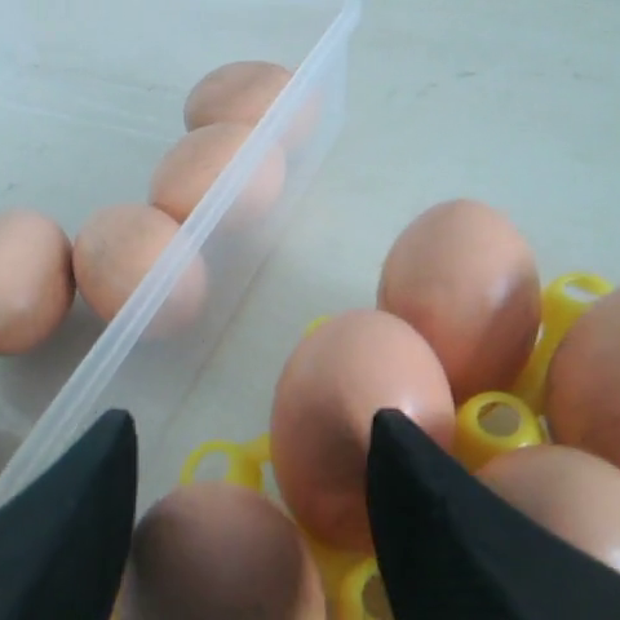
[INFO] tool tip to the brown egg at [459, 277] along axis: 5.5 centimetres
[INFO] left or right from the gripper to the brown egg at [459, 277]: right
[INFO] Image-frame vertical shift to point the jaws at the brown egg at [459, 277]: up
